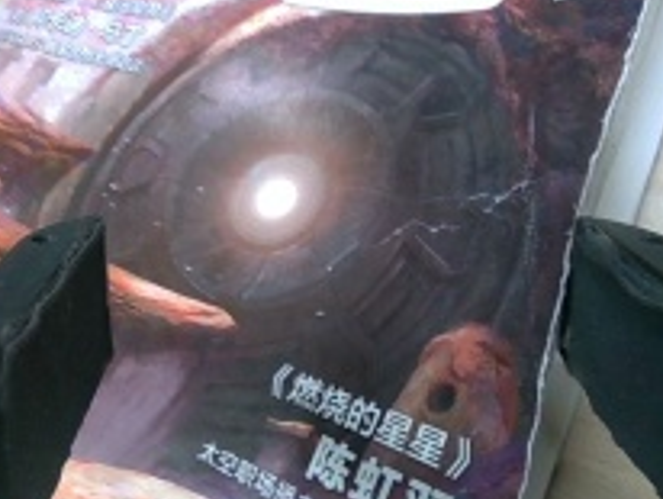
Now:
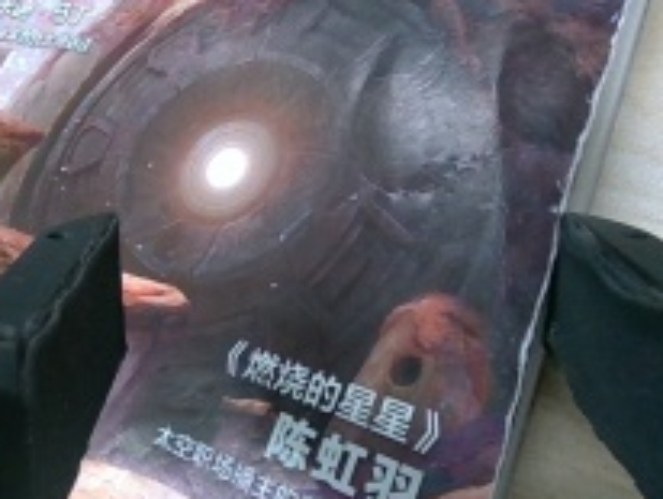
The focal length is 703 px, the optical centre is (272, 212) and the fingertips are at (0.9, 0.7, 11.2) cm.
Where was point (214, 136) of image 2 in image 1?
[264, 166]
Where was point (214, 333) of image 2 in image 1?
[260, 356]
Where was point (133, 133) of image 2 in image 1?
[184, 157]
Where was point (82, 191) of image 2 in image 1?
[131, 209]
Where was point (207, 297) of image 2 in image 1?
[255, 322]
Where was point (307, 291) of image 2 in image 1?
[351, 320]
